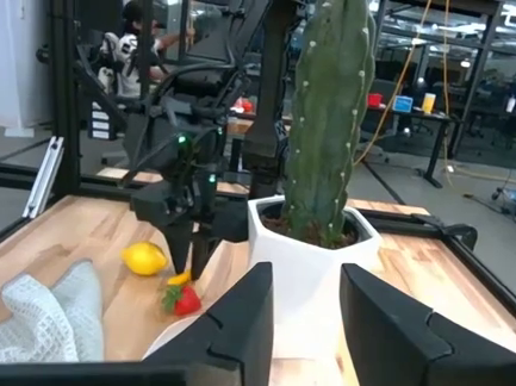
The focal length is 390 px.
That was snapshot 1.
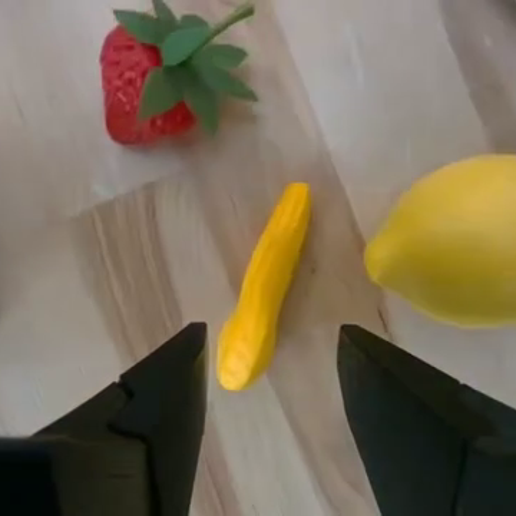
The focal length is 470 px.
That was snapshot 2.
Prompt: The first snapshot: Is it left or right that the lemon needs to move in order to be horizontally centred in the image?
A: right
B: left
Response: A

